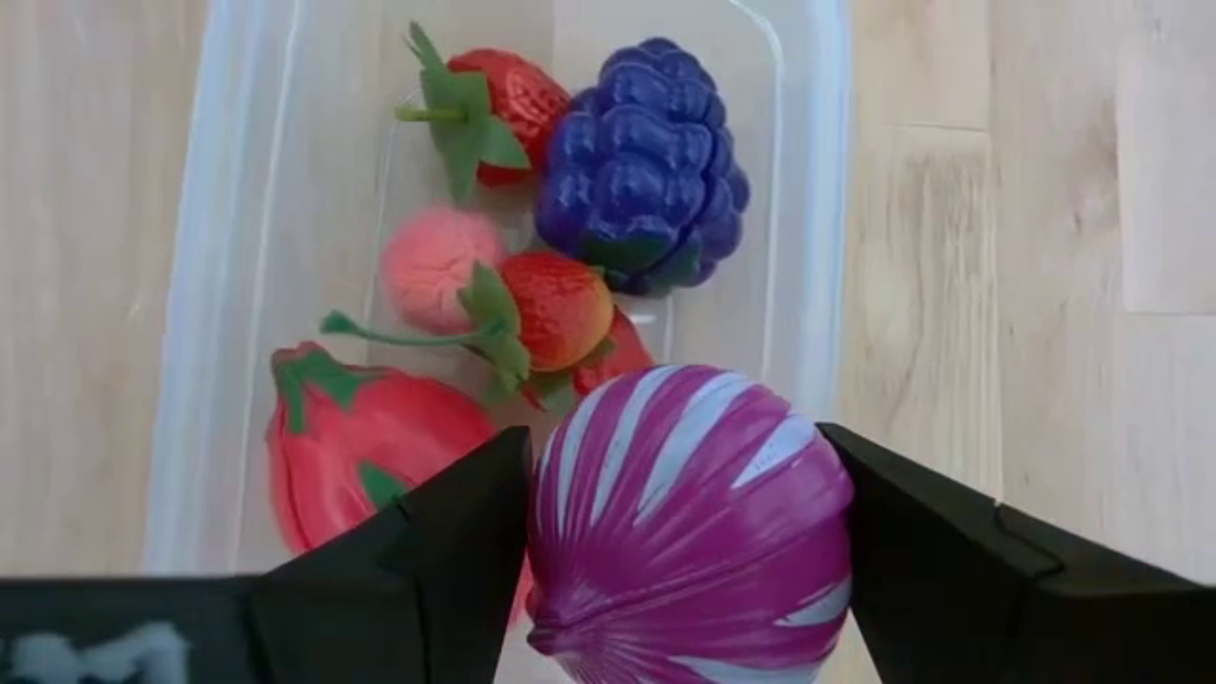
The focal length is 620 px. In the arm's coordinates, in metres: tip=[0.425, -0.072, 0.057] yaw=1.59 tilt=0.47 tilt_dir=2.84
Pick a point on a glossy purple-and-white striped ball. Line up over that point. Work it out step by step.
Glossy purple-and-white striped ball: at (688, 508)
Spot straight below the gripper: (670, 452)
Gap right in the image: about -0.005 m, ignoring height (the point only appears right of the landing spot because of the viewpoint)
Gap up in the image: about -0.005 m
Image right, in the arm's axes = (cos(yaw), sin(yaw)) = (cos(1.59), sin(1.59)) = (-0.019, 1.000)
Image up, in the arm's axes = (-sin(yaw), cos(yaw)) = (-1.000, -0.019)
Move = gap right * image right + gap up * image up = -0.005 * (-0.019, 1.000) + (-0.005) * (-1.000, -0.019) = (0.005, -0.005) m
Target = tip + move = (0.425, -0.072) + (0.005, -0.005) = (0.430, -0.077) m
Length of the move = sqrt(0.005^2 + (-0.005)^2) = 0.007 m
Lined up before the move (within 0.02 m)? 0.007 < 0.02, so yes
